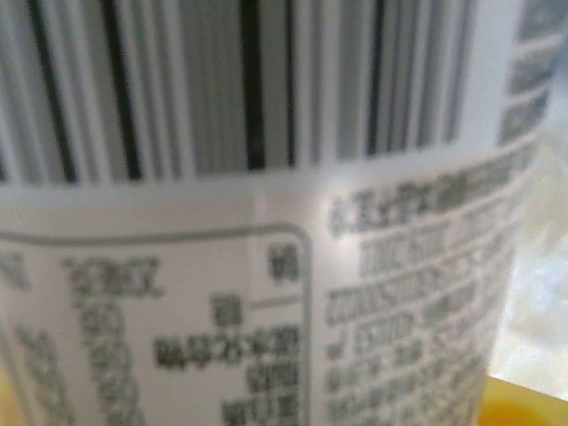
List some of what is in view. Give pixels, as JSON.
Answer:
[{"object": "clear plastic bottle", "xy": [231, 217]}]

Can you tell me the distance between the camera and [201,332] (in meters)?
0.04

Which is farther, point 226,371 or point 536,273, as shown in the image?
point 536,273

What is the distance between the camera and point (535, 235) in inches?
4.35

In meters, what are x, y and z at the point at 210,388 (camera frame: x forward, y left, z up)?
(0.044, 0.007, -0.018)

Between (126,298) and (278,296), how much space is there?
15 millimetres

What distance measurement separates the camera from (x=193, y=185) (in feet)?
0.13

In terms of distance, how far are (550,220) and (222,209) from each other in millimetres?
97

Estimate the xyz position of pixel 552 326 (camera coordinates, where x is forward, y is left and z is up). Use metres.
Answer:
(0.126, -0.072, -0.030)

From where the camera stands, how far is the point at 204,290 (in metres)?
0.04

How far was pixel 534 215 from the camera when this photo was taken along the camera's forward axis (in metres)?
0.11

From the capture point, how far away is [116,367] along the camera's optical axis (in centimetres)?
4.4

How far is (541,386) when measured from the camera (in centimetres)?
13.5

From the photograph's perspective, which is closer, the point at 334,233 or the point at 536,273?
the point at 334,233

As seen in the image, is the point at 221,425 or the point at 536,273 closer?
the point at 221,425

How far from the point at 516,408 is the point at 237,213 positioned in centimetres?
5.9

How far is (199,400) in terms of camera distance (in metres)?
0.04
